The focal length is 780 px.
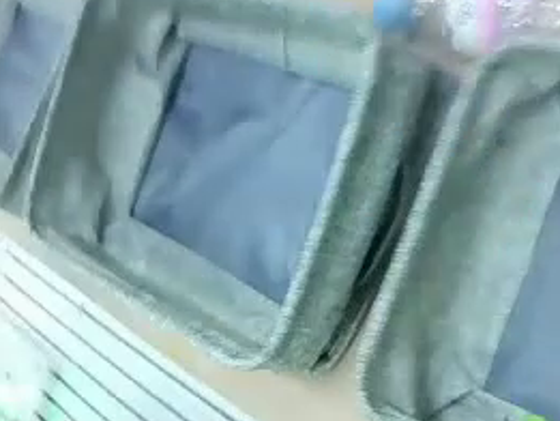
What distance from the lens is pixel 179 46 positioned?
65.1 centimetres

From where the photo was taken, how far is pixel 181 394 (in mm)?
784

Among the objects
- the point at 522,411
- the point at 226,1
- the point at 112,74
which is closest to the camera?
the point at 522,411

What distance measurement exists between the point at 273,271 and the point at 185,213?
105 mm

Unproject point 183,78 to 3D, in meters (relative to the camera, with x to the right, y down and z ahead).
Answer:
(-0.082, -0.112, 0.651)

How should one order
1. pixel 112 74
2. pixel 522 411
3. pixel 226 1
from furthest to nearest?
pixel 112 74 > pixel 226 1 > pixel 522 411

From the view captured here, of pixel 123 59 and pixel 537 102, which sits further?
pixel 123 59

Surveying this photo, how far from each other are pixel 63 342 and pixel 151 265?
35.6cm

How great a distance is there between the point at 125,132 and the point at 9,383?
17.74 inches

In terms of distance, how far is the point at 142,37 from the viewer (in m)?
0.644

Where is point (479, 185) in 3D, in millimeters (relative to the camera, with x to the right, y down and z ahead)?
(117, -15, 447)

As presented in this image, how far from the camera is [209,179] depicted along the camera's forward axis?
61.1cm

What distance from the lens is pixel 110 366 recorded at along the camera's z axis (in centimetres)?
85.4

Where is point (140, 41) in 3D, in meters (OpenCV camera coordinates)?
(-0.118, -0.144, 0.646)

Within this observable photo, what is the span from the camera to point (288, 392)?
1.751 ft

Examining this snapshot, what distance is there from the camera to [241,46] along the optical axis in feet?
1.989

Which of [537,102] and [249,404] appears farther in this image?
[249,404]

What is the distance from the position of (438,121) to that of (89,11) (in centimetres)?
29.3

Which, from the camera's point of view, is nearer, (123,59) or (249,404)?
(249,404)

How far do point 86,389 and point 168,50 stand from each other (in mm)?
427

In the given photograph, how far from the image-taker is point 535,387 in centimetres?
42.1

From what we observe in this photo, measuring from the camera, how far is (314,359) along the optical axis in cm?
48.1

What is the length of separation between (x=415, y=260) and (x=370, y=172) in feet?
0.202
